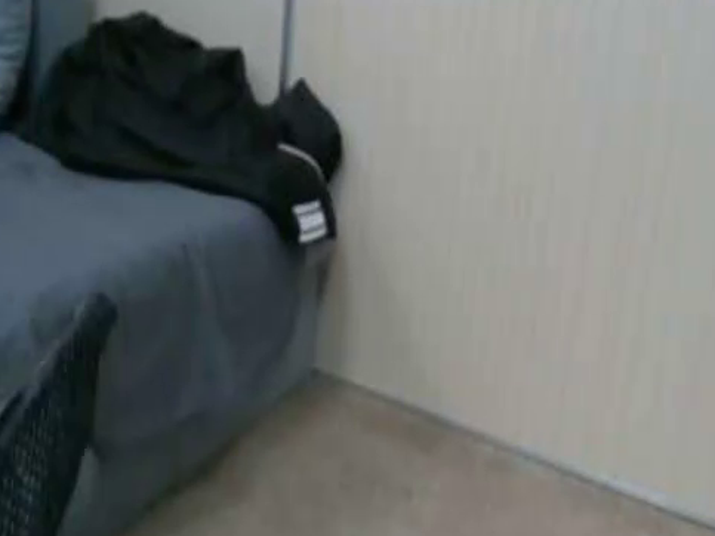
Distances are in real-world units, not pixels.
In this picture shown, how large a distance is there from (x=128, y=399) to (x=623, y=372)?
0.736 metres

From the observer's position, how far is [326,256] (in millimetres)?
1324

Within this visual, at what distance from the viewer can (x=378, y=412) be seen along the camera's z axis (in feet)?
4.192

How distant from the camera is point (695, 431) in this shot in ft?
3.525

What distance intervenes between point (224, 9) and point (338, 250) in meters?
0.387

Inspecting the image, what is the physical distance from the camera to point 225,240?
3.193 ft

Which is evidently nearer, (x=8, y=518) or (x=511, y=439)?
(x=8, y=518)

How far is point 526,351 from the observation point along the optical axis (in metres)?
1.183

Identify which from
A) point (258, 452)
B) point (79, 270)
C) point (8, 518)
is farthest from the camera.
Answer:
point (258, 452)

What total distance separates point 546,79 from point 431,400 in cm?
44.7

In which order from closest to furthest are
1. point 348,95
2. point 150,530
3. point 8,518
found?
point 8,518
point 150,530
point 348,95

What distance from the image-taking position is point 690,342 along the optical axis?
106.5 cm

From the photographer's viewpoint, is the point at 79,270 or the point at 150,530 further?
the point at 150,530

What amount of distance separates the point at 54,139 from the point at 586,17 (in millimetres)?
840

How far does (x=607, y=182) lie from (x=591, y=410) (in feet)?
0.887

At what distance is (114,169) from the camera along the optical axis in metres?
1.113

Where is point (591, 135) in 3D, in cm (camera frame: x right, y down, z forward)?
(35.3, -14.8, 110.4)

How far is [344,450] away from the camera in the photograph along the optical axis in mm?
1152

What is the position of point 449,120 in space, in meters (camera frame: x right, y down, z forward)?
(0.150, -0.177, 1.201)

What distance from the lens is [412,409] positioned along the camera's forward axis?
50.86 inches

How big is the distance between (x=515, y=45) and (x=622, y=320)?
358 millimetres

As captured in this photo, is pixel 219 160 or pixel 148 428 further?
pixel 219 160

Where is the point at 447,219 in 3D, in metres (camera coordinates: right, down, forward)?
(0.151, -0.057, 1.220)
